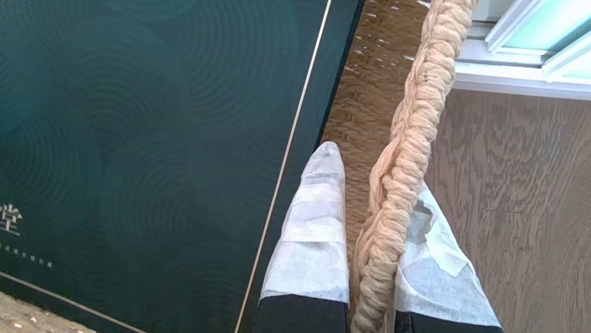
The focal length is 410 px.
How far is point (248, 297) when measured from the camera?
19.4 cm

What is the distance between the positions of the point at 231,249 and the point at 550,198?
72.5 centimetres

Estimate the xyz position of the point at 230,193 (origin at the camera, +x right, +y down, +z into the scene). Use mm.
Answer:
(-29, 13, 189)

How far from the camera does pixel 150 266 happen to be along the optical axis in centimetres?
20.4

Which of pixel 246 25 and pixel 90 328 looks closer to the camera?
pixel 246 25

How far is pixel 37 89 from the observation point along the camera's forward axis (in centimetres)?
20.7

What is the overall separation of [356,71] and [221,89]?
0.193 ft

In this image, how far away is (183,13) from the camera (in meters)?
0.181

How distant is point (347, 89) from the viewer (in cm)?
16.8

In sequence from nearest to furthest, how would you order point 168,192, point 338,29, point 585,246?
point 338,29
point 168,192
point 585,246

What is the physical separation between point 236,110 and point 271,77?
2.1 cm

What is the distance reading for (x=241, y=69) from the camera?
178 mm

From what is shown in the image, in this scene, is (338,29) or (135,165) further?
(135,165)

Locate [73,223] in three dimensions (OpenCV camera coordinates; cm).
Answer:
(-11.3, 2.9, 21.4)

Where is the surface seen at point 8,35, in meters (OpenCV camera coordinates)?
(-0.136, -0.062, 0.205)

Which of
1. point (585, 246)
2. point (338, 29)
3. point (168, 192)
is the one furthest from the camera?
point (585, 246)

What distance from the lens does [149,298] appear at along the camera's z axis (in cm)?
20.7

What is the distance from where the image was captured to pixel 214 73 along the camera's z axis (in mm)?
181

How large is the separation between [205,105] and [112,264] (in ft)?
0.315

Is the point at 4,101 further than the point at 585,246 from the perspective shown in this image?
No

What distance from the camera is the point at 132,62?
0.630 ft

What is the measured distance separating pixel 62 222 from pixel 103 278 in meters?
0.036
